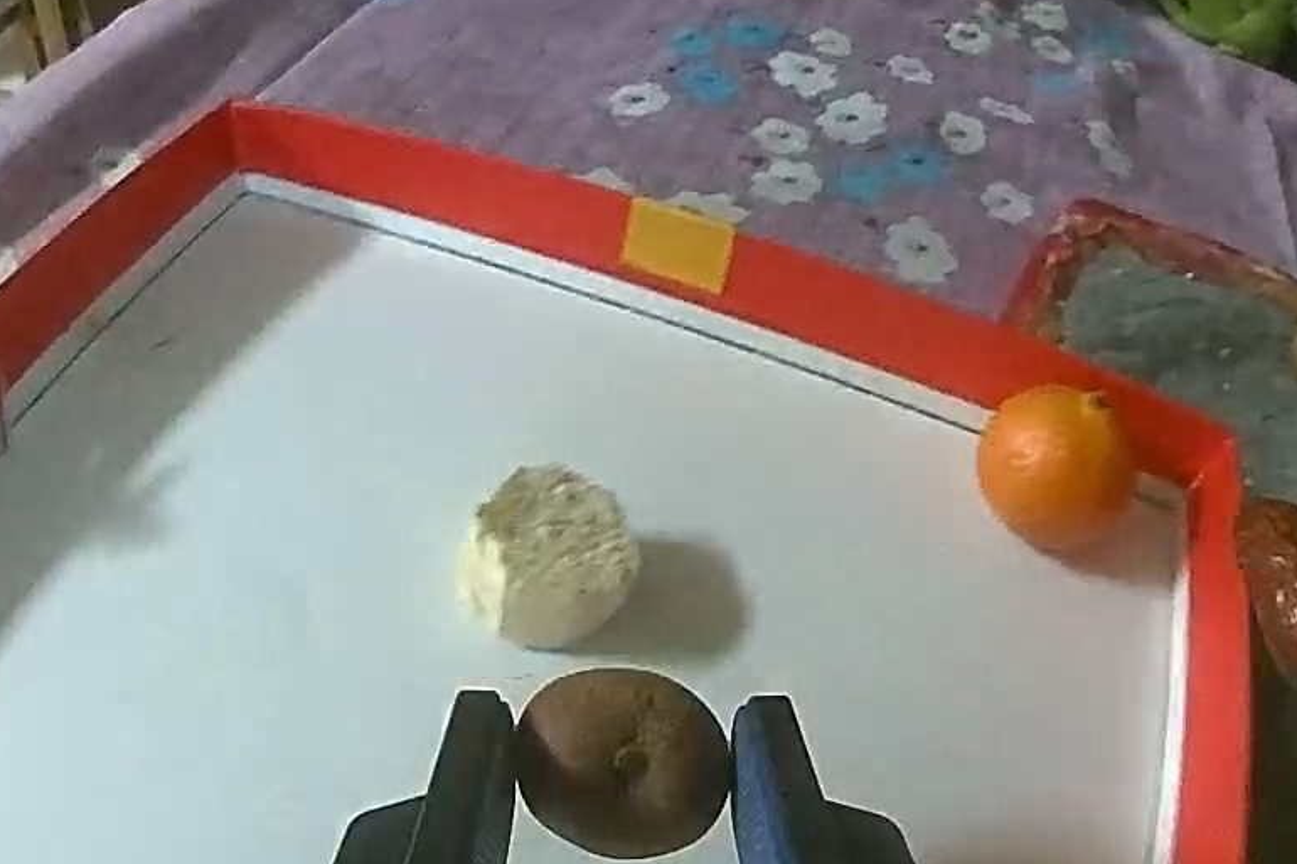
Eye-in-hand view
A shout from the camera bounces off each object. Which of the pale cake chunk or the small brown fruit at pixel column 624, row 784 sends its echo back quicker?
A: the small brown fruit
B: the pale cake chunk
=> A
Towing the pale cake chunk and the small brown fruit at pixel column 624, row 784 away from the lens together, is the pale cake chunk the trailing one?
A: yes
B: no
=> B
Suppose a robot must pull the red-rimmed white tray at pixel column 447, row 160, not push it, so it lines up with the image centre. Which side of the red-rimmed white tray at pixel column 447, row 160 should the gripper hold, right or left?
A: right
B: left
=> A
